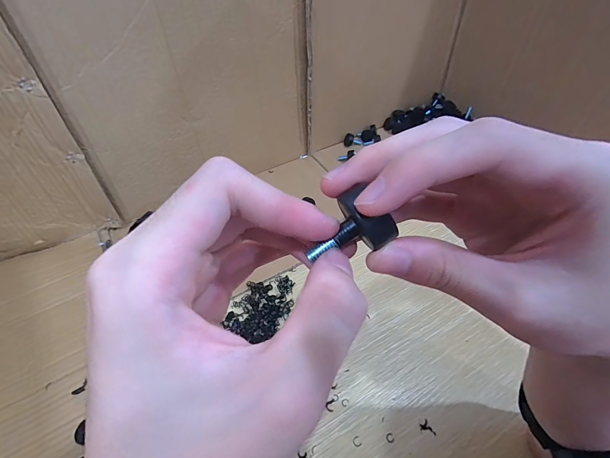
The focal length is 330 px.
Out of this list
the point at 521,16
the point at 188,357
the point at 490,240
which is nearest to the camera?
the point at 188,357

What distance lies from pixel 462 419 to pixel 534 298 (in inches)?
12.14

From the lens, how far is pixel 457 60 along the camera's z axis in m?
0.710

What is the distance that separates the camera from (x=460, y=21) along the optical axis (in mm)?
659

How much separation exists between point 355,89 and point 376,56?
0.068 meters

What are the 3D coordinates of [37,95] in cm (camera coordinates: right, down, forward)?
(-31.1, -15.5, 38.9)

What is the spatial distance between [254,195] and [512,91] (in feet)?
2.406

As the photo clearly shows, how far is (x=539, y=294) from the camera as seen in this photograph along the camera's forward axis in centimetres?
11.9

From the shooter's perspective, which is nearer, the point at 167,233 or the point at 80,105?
the point at 167,233

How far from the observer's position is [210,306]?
0.132 meters

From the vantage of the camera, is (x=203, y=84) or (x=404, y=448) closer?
(x=404, y=448)

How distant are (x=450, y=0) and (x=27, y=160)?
74.6 centimetres

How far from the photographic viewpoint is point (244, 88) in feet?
1.753

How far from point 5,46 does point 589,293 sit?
520 millimetres

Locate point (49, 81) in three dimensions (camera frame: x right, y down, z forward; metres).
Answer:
(-0.307, -0.178, 0.402)

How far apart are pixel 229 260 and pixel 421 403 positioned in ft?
1.074

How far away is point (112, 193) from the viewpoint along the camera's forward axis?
1.708 ft

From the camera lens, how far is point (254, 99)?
55.3 cm

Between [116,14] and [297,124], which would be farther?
[297,124]

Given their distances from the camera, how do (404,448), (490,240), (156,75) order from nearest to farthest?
(490,240) < (404,448) < (156,75)

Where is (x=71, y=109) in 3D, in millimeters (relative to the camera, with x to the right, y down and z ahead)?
(-300, -154, 430)

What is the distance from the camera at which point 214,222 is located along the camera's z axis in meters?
0.098

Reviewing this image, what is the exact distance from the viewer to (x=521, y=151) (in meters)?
0.102
